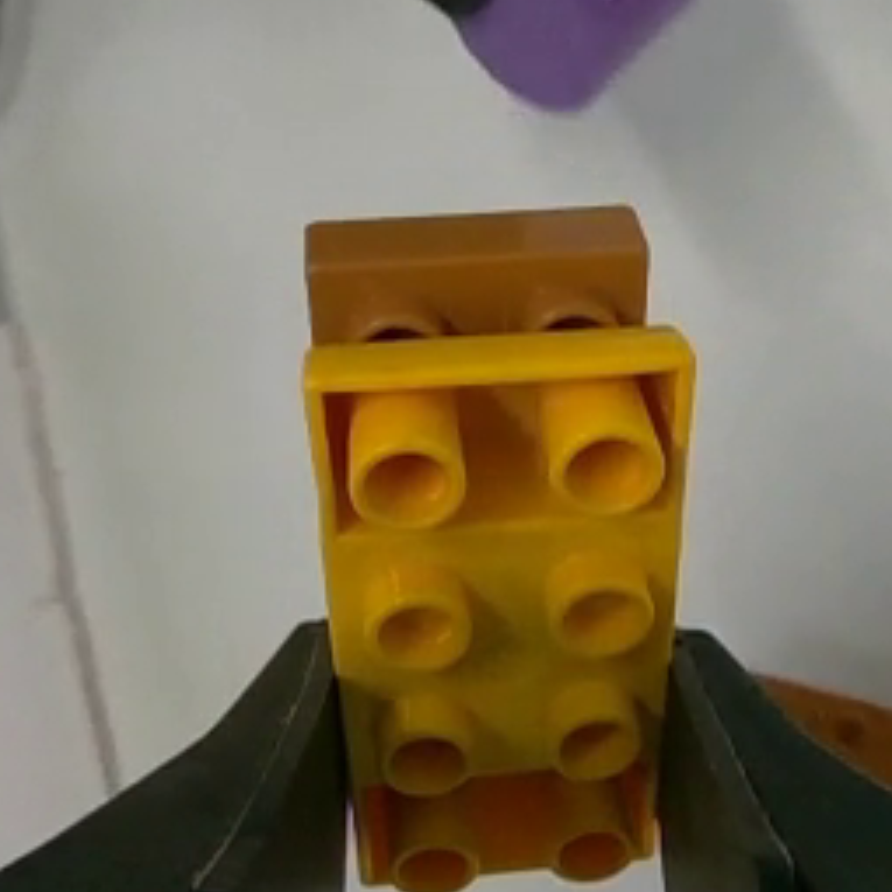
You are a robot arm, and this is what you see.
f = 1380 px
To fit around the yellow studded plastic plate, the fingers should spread 3.0 centimeters.
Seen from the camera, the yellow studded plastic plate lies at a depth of 11.8 centimeters.
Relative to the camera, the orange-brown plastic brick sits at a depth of 12.1 centimeters.
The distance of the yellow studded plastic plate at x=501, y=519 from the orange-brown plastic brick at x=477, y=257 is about 2.3 centimeters.
